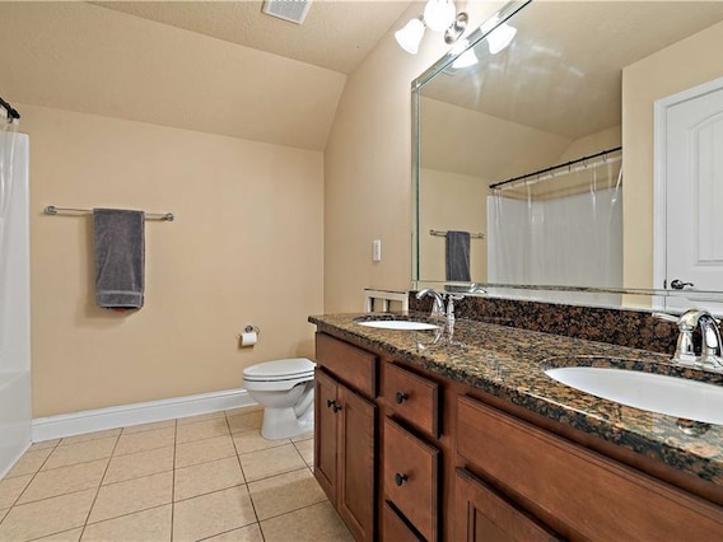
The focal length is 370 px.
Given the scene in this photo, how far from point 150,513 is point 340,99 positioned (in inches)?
101

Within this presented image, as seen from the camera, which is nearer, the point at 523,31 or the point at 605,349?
the point at 605,349

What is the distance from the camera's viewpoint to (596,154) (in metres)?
1.08

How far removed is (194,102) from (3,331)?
171cm

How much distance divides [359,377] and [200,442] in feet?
5.06

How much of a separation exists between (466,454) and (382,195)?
1595 mm

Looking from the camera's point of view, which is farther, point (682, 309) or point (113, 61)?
point (113, 61)

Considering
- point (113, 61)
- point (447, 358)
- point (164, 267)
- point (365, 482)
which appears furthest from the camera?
point (164, 267)

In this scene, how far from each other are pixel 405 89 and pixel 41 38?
6.28 feet

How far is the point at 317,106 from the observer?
8.66 ft

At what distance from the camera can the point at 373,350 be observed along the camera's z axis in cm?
113

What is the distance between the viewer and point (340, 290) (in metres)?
2.71

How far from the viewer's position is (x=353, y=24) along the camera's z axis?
2.02m

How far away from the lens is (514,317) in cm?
131

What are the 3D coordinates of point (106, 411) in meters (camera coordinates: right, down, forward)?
(-1.62, 0.90, 2.42)

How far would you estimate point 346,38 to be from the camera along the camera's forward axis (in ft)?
6.98

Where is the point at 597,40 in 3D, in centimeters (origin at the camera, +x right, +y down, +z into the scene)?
(71, -69, 109)

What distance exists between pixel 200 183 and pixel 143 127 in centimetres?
48

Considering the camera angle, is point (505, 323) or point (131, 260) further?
point (131, 260)

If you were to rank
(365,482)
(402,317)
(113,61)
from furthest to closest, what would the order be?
(113,61), (402,317), (365,482)

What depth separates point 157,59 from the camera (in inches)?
85.8

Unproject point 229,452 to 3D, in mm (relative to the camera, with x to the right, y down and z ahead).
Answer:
(-726, 1006, 2081)

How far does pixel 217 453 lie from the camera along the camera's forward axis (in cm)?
207
